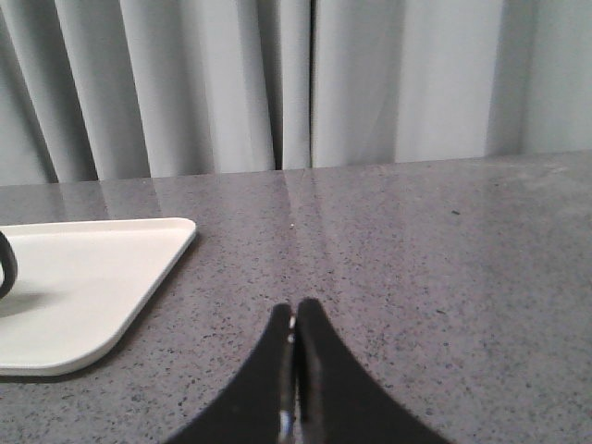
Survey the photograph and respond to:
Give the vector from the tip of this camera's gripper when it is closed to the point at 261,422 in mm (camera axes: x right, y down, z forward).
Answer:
(-8, -2, -51)

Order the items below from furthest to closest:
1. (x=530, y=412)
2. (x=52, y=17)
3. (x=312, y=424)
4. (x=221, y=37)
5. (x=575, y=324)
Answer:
1. (x=52, y=17)
2. (x=221, y=37)
3. (x=575, y=324)
4. (x=530, y=412)
5. (x=312, y=424)

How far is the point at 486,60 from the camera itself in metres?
0.57

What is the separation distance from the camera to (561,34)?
22.70 inches

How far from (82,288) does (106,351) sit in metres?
0.11

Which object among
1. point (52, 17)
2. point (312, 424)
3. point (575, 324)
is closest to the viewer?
point (312, 424)

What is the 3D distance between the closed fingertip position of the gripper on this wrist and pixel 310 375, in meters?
0.04

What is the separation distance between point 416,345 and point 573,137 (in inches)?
19.37

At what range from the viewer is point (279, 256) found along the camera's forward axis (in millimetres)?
399

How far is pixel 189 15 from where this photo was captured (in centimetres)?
61.8

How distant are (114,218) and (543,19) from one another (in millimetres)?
581

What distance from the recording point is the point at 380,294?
327mm

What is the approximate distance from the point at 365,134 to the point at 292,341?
1.913 feet

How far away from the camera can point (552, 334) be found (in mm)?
270

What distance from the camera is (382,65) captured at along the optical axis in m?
0.62

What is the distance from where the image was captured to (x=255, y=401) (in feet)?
0.23

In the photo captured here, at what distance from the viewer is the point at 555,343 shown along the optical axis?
0.863 feet

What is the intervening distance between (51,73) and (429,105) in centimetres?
53.7

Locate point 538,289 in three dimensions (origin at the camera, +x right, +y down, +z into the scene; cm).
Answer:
(16.8, 5.4, 31.5)

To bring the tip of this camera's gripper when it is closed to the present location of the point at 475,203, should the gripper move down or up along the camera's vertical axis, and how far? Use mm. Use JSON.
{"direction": "up", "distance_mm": 41}

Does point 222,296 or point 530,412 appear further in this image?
point 222,296

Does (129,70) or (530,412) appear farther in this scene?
(129,70)

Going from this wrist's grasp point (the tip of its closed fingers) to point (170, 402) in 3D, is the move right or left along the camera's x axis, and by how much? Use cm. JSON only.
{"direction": "left", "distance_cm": 6.9}

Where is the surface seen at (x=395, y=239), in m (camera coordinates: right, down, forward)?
(0.092, 0.025, 0.409)

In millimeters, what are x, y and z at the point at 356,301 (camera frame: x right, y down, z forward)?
(45, 63, 323)

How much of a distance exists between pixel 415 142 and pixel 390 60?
0.12m

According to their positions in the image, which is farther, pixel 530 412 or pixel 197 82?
pixel 197 82
